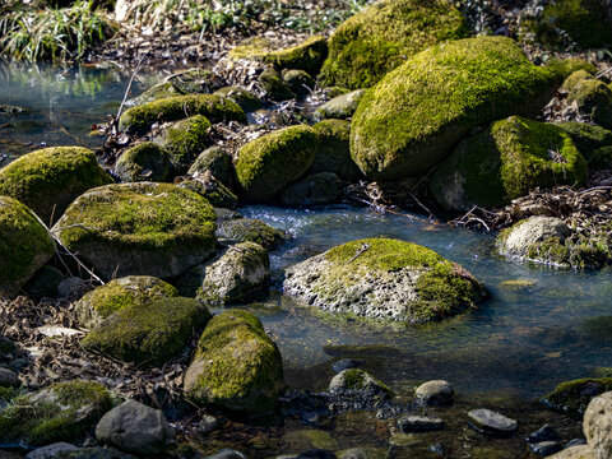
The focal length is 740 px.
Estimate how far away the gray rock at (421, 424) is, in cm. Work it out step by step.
Edges: (396, 423), (445, 423)
Real span ≈ 27.8 cm
Span in the image = 445 − 396 = 49 px
Depth = focal length × real span ÷ span in the image = 740 × 27.8 ÷ 49 = 419.8 cm
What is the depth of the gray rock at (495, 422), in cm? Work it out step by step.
Edges: (466, 413), (516, 429)
Real span ≈ 30.0 cm
Span in the image = √((516 − 466)² + (429 − 413)²) = 52 px
Depth = focal length × real span ÷ span in the image = 740 × 30.0 ÷ 52 = 426.9 cm
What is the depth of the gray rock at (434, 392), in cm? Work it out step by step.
Edges: (414, 393), (454, 392)
Real span ≈ 24.9 cm
Span in the image = √((454 − 414)² + (393 − 392)²) = 40 px
Depth = focal length × real span ÷ span in the image = 740 × 24.9 ÷ 40 = 460.6 cm
